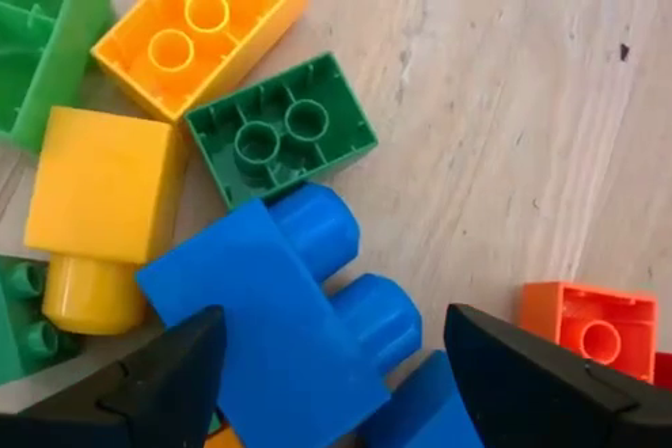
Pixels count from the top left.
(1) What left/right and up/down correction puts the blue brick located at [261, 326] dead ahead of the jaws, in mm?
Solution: Left by 18mm, down by 3mm
